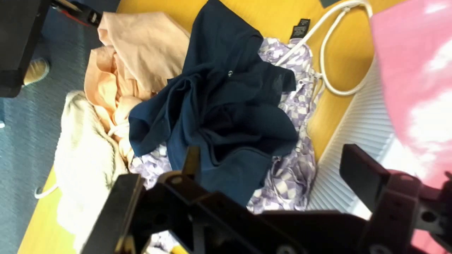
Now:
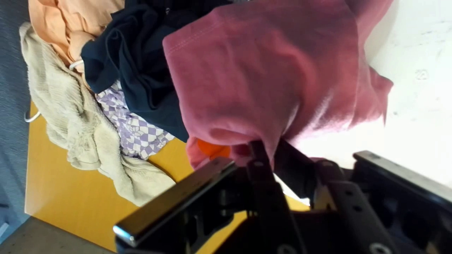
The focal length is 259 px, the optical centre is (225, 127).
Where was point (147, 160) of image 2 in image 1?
[171, 252]
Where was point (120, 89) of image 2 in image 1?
[162, 155]
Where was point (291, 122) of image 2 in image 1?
out of view
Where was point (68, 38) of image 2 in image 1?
[117, 102]
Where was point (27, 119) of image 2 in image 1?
[38, 194]
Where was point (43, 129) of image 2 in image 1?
[53, 207]
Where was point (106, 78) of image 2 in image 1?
[152, 139]
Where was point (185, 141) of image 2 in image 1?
hidden
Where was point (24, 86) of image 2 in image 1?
[28, 177]
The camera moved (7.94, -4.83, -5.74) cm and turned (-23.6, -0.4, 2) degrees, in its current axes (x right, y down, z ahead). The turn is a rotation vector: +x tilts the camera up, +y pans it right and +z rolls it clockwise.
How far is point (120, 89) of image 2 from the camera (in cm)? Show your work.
Match in image 1: (162, 155)
Lens distortion: small
Without the rotation = (162, 155) rotated by (23.6, 0.4, -2) degrees = (161, 48)
Disparity in x = 161 - 120 = 41 px
Pixels from centre = 161 - 225 = -64 px
Depth = (focal length * move right - pixels from centre * move ahead) / disparity = (259 * 7.94 - (-64) * (-5.74)) / 41 = (2056.46 - 367.36) / 41 = 1689.1 / 41 = 41.2 cm
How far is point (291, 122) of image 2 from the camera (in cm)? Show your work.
Match in image 1: out of view, so can't triangulate
Estimated depth: about 16.4 cm
